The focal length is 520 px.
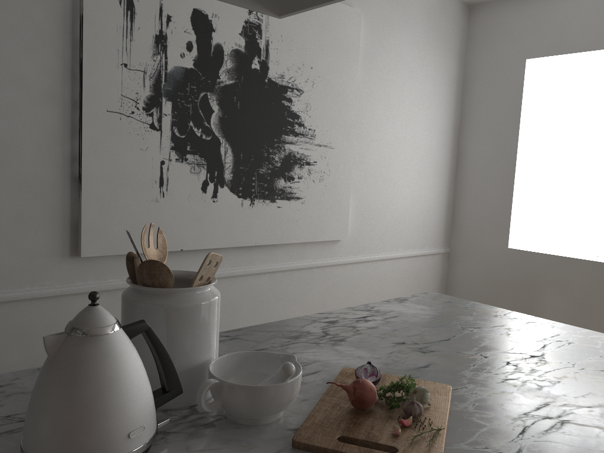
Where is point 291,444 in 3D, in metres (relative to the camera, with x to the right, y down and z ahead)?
(-0.02, 0.33, 0.80)

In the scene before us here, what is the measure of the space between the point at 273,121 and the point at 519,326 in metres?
1.60

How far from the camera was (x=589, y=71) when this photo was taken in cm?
354

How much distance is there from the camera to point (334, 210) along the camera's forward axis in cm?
302

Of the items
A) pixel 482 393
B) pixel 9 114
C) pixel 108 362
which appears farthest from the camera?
pixel 9 114

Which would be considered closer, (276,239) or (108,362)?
(108,362)

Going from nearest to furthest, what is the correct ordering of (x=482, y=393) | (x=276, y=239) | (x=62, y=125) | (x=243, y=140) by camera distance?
1. (x=482, y=393)
2. (x=62, y=125)
3. (x=243, y=140)
4. (x=276, y=239)

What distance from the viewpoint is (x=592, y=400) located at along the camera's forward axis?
1.02m

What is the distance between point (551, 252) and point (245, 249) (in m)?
2.11

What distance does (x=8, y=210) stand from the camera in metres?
1.94

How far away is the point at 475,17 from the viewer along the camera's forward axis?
12.2ft

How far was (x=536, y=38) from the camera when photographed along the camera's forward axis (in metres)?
3.40

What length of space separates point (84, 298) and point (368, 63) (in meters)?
2.06

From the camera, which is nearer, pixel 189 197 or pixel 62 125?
pixel 62 125

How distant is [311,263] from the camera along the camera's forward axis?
2.99m

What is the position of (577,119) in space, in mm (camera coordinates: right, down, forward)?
(1899, -739, 3610)

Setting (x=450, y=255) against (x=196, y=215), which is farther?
(x=450, y=255)

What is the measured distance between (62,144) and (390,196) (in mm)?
2037

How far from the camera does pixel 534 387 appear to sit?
3.50 feet

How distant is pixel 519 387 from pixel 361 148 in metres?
2.25

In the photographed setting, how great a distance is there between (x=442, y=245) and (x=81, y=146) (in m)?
2.66

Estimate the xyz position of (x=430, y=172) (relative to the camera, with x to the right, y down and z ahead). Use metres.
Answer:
(0.90, -0.38, 3.66)

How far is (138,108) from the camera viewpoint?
218 centimetres
